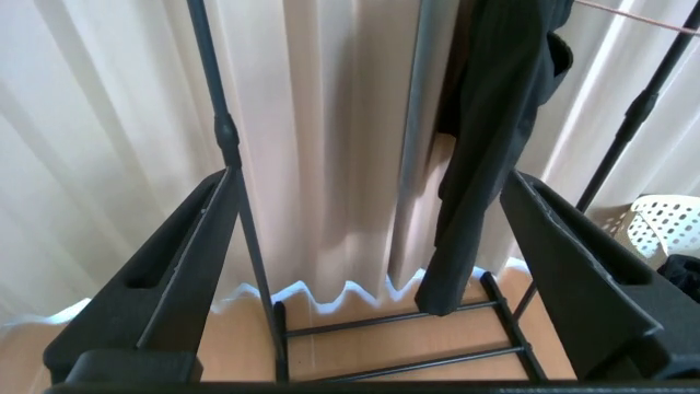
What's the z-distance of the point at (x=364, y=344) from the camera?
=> ~116.0 cm.
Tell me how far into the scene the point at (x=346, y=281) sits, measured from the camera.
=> ~125.5 cm.
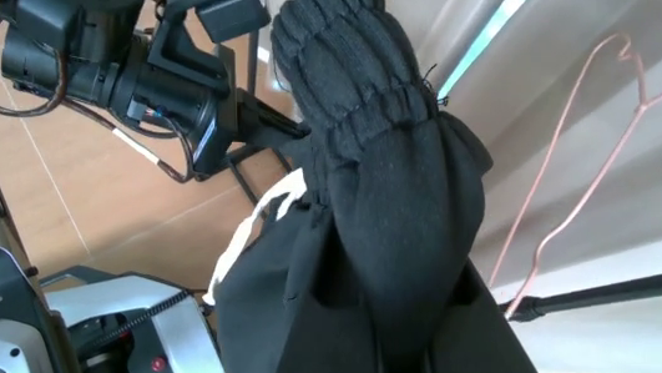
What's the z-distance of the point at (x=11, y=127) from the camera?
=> ~126.7 cm.
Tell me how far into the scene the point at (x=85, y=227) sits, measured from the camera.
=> ~120.2 cm.
